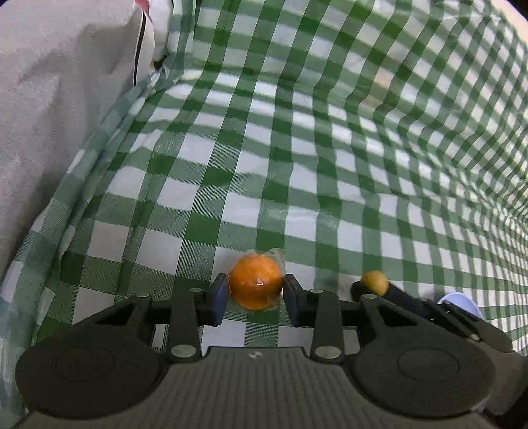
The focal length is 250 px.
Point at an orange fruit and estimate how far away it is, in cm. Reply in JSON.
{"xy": [255, 279], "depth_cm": 14.3}
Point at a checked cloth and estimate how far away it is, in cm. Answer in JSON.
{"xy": [356, 137], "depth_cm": 34.9}
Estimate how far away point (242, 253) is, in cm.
21.2
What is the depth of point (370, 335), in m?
0.070
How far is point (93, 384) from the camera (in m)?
0.038
